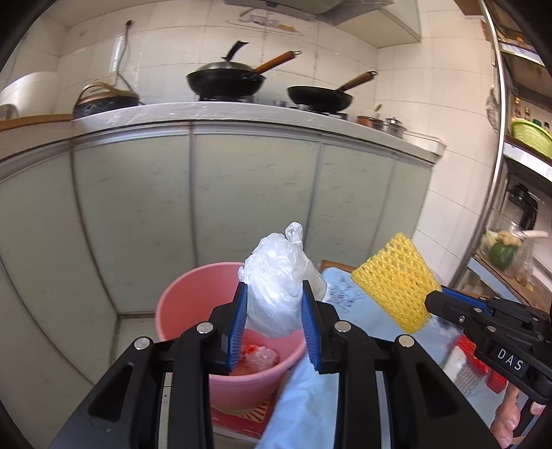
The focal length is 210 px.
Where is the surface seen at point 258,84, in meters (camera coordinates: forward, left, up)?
(0.669, 0.060, 0.578)

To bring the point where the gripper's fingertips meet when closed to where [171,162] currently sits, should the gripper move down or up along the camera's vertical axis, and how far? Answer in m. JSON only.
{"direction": "up", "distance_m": 0.231}

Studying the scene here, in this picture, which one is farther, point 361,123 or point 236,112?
point 361,123

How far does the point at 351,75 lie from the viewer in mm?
1049

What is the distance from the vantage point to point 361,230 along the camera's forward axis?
890mm

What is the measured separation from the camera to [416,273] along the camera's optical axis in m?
0.15

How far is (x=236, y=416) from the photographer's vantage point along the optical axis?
303mm

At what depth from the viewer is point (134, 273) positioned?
60.8cm

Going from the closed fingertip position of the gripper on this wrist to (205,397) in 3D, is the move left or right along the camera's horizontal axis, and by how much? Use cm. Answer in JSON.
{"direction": "left", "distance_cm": 2.0}

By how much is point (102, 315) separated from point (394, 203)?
4.284 feet

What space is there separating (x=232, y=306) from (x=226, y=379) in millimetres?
153

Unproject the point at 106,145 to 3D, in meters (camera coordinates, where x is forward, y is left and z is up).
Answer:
(0.403, 0.453, 0.241)

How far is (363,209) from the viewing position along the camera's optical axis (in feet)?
2.73

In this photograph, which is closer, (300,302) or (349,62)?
(300,302)

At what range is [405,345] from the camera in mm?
61

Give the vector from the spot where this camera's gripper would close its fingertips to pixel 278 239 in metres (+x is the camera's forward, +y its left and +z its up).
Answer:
(0.002, -0.003, 0.032)

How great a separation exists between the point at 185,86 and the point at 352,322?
1185 millimetres

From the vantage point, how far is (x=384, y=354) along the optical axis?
6.5cm

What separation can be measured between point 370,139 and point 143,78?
1.11 meters

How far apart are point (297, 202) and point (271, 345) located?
1.512 feet

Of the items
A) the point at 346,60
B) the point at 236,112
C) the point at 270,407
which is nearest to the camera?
the point at 270,407

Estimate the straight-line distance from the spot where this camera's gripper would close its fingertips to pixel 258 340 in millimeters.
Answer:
363

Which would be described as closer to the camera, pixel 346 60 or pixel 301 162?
pixel 301 162

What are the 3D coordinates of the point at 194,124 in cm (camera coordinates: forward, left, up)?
(48.1, 21.0, 29.1)

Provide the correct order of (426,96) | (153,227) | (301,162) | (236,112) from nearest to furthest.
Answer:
(236,112)
(153,227)
(301,162)
(426,96)

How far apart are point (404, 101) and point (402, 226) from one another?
797mm

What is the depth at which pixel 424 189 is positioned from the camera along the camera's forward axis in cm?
94.7
